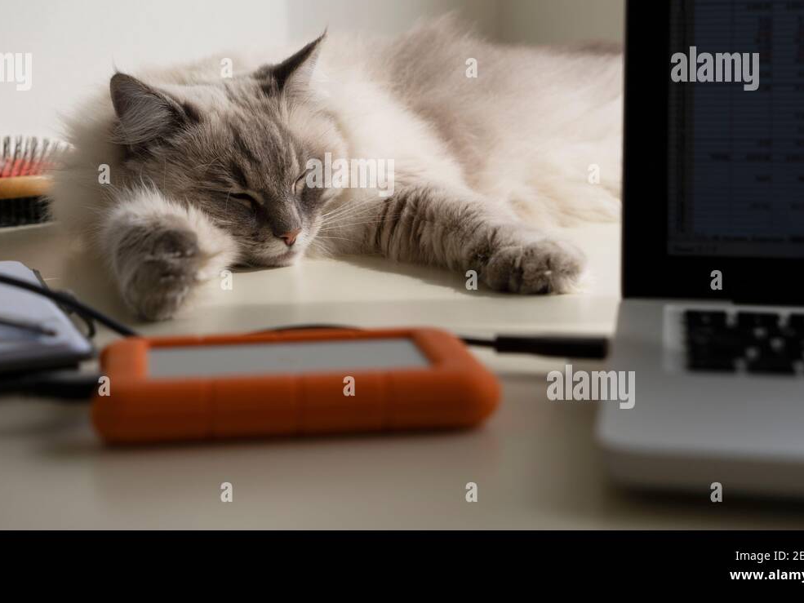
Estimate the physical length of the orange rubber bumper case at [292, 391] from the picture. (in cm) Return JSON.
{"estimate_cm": 13.9}
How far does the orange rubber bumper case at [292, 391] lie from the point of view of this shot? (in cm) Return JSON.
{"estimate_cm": 50.1}
